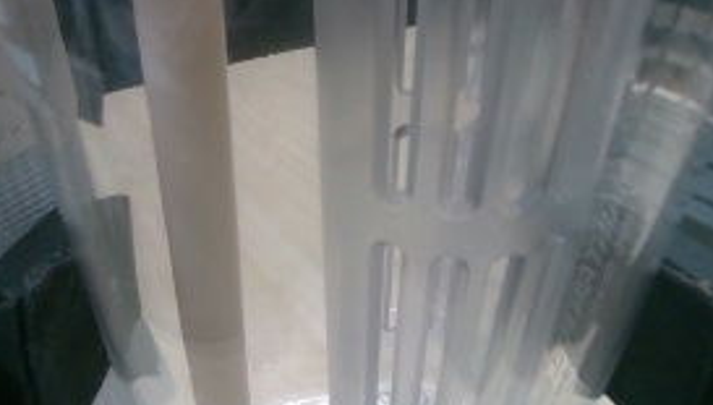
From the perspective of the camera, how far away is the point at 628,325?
8.2cm

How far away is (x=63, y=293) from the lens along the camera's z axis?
0.068 m

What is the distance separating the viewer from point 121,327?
7.5cm

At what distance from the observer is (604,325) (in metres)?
0.082

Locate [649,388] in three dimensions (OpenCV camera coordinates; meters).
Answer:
(0.038, 0.024, 0.081)

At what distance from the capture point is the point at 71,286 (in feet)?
0.228

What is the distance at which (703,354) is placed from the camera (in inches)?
2.85

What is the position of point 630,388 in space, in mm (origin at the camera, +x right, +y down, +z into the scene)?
(37, 25, 84)

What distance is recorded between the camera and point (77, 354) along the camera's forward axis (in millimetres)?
71

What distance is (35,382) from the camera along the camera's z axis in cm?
6.1

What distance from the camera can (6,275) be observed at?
63 millimetres

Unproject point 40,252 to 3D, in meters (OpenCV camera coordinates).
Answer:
(-0.040, 0.006, 0.069)
